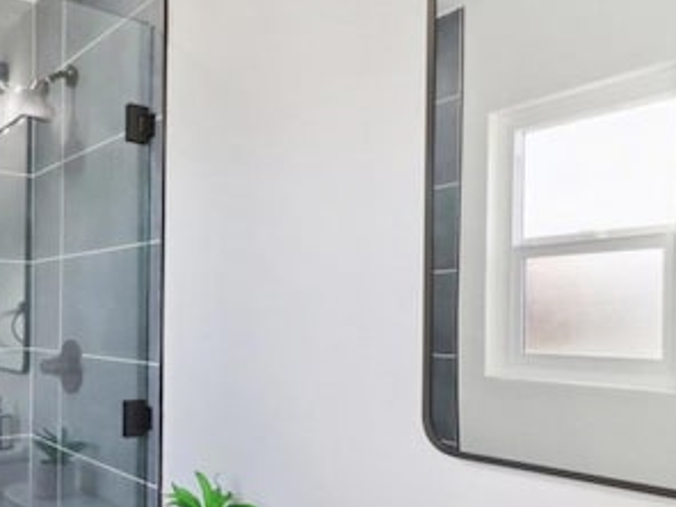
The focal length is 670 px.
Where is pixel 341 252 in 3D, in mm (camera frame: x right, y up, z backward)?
(-1, -2, -1180)

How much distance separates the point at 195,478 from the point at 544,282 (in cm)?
93

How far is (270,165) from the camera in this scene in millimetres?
1339

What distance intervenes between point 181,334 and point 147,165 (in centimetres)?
47

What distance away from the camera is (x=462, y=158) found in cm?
103

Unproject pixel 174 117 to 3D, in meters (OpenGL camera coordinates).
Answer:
(-0.41, 0.33, -1.65)

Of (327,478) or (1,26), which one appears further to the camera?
(1,26)

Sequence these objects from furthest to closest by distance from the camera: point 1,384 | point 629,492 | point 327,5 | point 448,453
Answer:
1. point 1,384
2. point 327,5
3. point 448,453
4. point 629,492

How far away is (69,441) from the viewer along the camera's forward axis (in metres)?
1.73

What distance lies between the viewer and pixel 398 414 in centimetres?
105

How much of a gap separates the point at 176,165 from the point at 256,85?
346 mm

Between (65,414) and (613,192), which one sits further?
(65,414)

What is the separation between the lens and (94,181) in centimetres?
177

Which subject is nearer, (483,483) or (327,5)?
(483,483)

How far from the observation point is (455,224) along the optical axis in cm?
102

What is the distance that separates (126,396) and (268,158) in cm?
76

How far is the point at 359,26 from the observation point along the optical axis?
120cm

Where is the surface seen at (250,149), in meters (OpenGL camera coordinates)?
(-0.19, 0.21, -1.40)

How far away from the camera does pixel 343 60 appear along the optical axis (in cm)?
122

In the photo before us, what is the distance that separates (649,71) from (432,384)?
1.54 ft

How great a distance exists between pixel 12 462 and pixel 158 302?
25.6 inches

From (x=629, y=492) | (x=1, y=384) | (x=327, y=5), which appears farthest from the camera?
(x=1, y=384)

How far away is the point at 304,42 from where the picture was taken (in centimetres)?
130
